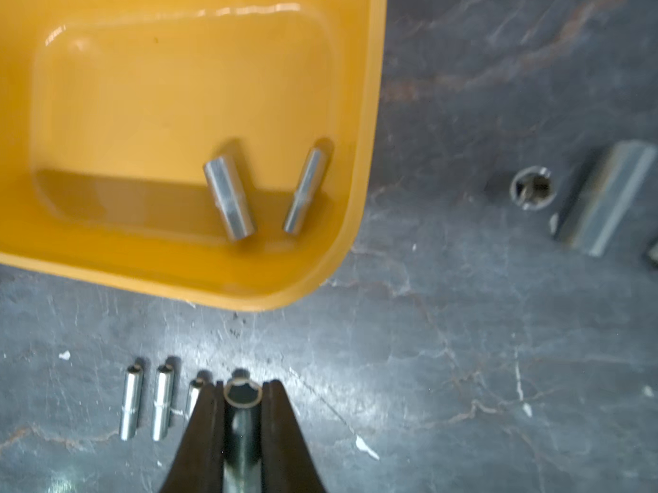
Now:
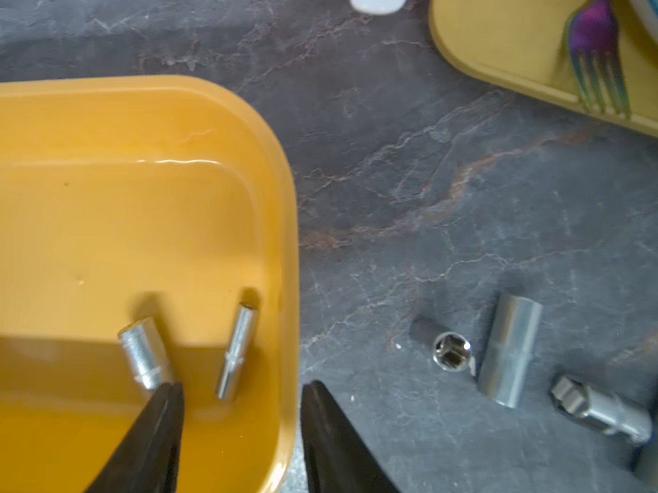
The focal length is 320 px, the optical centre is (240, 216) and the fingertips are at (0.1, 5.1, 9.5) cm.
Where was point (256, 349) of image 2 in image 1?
[324, 193]
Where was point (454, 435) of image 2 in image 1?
[520, 290]
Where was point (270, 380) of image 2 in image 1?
[334, 220]
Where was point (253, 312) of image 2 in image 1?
[324, 154]
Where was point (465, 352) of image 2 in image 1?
[551, 187]
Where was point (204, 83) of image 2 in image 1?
out of view
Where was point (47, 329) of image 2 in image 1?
[139, 171]
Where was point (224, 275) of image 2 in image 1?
[299, 123]
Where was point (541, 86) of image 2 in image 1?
out of view
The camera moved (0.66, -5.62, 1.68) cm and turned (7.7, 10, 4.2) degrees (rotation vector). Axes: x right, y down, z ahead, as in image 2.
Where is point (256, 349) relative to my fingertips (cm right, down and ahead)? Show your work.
Match in image 1: (324, 193)
Lens distortion: small, but non-square pixels can throw off triangulation
Estimated depth ~ 17.3 cm
Right of the camera ~ 0.9 cm
Down from the camera ~ 6.7 cm
Offset = (right, down, depth) - fingertips = (0.9, 6.7, 17.3) - (0.1, 5.1, 9.5) = (0.8, 1.6, 7.8) cm
Is that point where the fingertips would close? no
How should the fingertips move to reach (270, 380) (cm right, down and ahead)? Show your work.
Match in image 1: (334, 220)
Lens distortion: small
Without the rotation = (334, 220) rotated by (-7.7, -10, -4.2) degrees = (278, 258)
Parallax in y = 258 - 380 = -122 px
Pixels from centre = 258 - 216 = 42 px
Depth = (focal length * move down - pixels from centre * move ahead) / parallax = (320 * (-5.62) - 42 * 1.68) / (-122) = (-1798.4 - 70.56) / (-122) = -1868.96 / (-122) = 15.3 cm
Right of the camera ~ 1.4 cm
Down from the camera ~ 7.3 cm
Offset = (right, down, depth) - fingertips = (1.4, 7.3, 15.3) - (0.1, 5.1, 9.5) = (1.3, 2.2, 5.8) cm
Is that point where the fingertips would close? no
